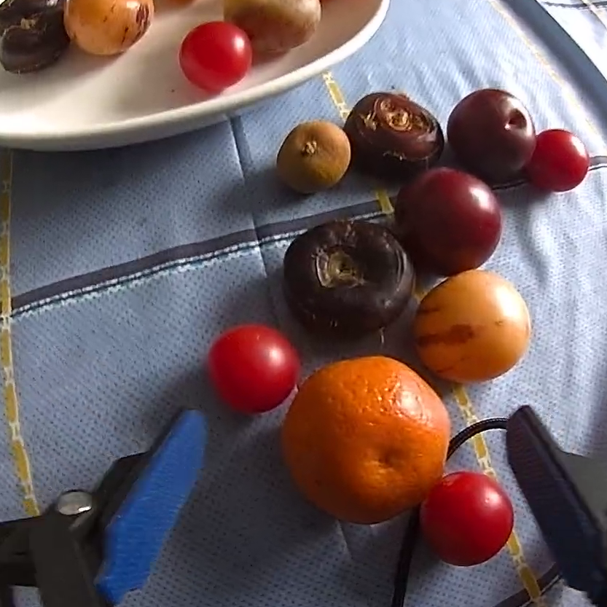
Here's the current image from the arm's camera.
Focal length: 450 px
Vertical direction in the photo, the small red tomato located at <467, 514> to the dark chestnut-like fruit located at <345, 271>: up.
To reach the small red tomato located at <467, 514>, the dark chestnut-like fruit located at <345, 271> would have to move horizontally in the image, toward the right.
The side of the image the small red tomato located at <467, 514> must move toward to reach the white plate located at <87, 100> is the left.
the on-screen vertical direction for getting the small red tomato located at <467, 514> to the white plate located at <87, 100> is up
